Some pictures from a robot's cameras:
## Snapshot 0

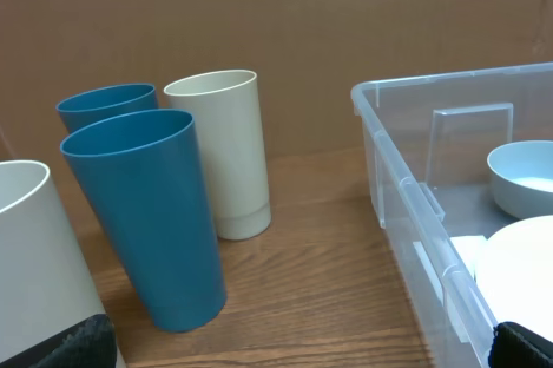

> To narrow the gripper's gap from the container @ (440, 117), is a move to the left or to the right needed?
right
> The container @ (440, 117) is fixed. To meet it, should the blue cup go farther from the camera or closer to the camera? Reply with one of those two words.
farther
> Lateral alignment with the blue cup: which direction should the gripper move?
left
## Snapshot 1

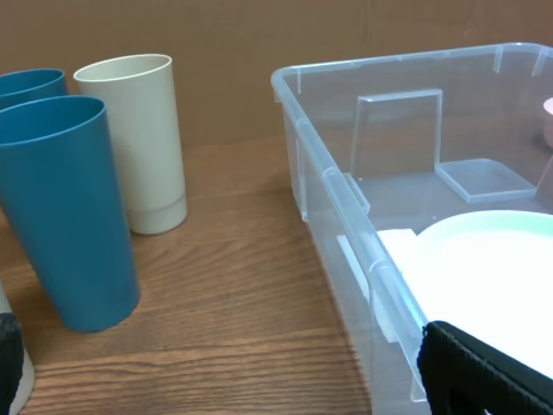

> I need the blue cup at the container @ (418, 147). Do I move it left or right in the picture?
right
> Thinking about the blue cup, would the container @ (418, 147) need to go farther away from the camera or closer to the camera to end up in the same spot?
closer
